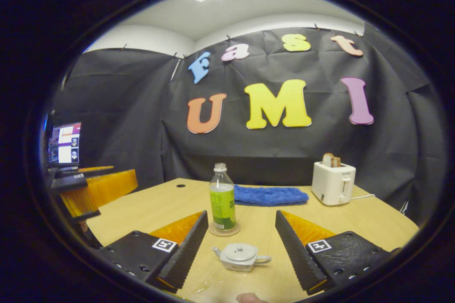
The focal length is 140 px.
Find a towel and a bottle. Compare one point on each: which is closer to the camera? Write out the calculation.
Towel: at (272, 195), depth ≈ 51.1 cm
Bottle: at (220, 185), depth ≈ 29.0 cm
Comparison: 29.0 < 51.1
Closer: bottle
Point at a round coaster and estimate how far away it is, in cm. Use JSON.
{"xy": [236, 229], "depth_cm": 31.8}
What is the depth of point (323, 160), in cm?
53.1
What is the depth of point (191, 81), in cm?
90.3
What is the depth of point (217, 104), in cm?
80.3
